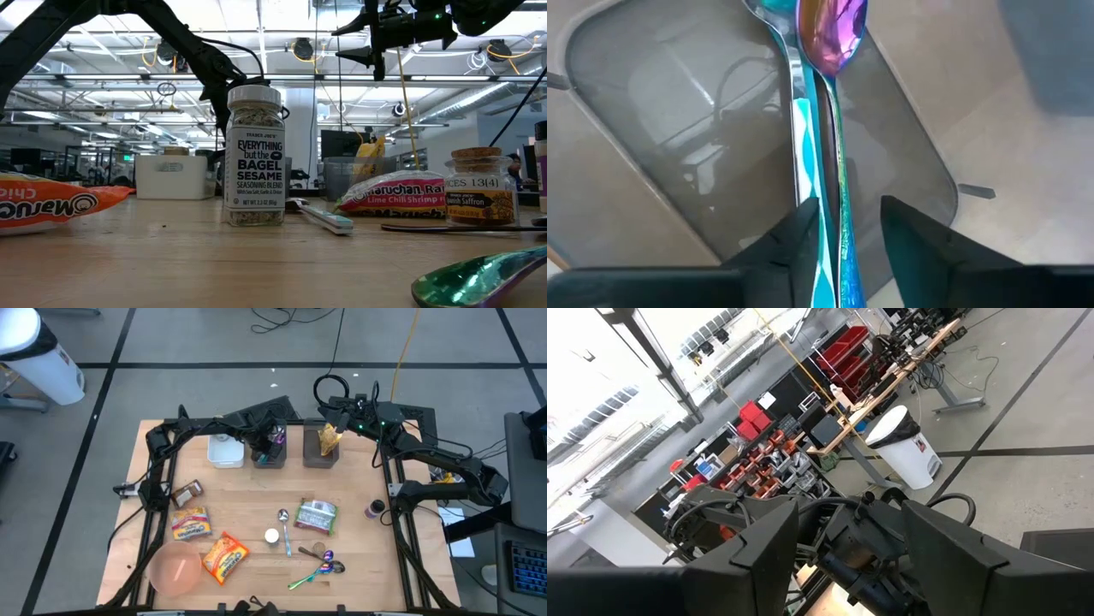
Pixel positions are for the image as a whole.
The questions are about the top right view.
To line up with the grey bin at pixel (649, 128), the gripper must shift left.
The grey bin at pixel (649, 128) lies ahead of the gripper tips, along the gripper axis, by 0.015 meters.
